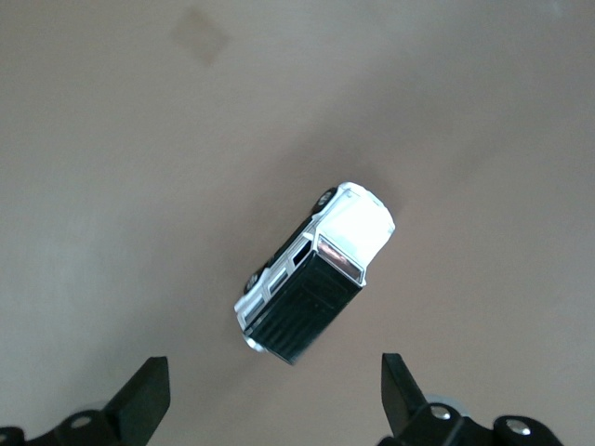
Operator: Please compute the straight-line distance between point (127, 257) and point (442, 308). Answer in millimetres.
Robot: 251 mm
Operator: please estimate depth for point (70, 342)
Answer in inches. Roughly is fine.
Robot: 10 in
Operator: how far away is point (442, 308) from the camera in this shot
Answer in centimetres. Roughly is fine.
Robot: 30 cm
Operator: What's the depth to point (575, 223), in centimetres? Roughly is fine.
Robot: 30 cm
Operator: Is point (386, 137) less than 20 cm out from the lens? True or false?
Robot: false
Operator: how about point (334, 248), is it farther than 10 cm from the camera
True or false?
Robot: true
